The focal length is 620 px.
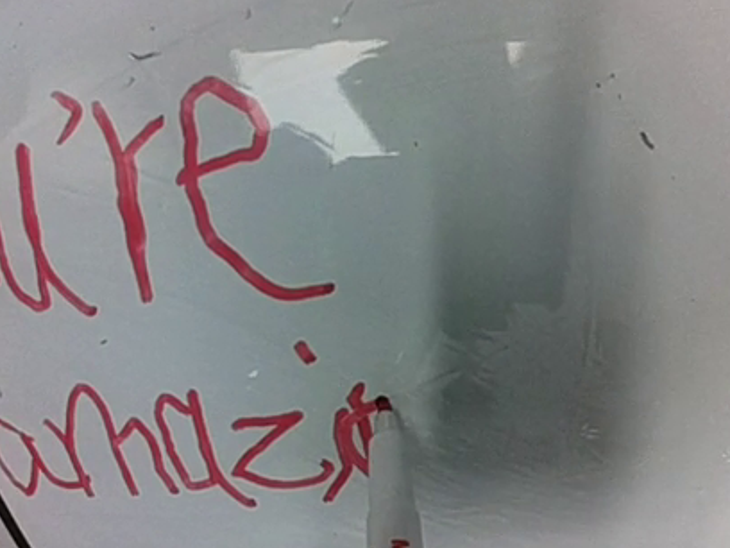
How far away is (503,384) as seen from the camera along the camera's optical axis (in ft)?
0.444

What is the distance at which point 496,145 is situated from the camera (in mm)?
116

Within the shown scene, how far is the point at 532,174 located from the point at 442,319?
3.6 cm

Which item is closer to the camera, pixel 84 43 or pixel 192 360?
pixel 84 43

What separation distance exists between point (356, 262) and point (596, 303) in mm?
52

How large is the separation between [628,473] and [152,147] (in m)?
0.137

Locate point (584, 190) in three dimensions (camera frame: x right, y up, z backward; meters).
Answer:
(0.043, 0.017, -0.117)

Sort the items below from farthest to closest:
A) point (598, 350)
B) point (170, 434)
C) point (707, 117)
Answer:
point (170, 434) > point (598, 350) > point (707, 117)

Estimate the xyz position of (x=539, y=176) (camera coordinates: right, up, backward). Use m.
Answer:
(0.034, 0.019, -0.117)

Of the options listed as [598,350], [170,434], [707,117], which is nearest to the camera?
[707,117]

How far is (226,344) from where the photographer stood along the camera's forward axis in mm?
140

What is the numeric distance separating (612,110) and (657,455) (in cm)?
8.6

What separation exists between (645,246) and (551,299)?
0.023m

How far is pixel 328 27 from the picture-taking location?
11.2 cm

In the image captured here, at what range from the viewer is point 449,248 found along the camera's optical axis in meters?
0.125

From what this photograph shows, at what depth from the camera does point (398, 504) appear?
0.107m

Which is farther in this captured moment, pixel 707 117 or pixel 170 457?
pixel 170 457

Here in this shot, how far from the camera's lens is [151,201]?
0.130 meters

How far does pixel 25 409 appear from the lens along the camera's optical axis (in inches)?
6.21

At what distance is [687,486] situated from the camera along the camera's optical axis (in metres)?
0.140

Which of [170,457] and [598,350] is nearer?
[598,350]

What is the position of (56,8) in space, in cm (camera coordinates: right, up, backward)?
(-6.8, 5.9, -11.6)
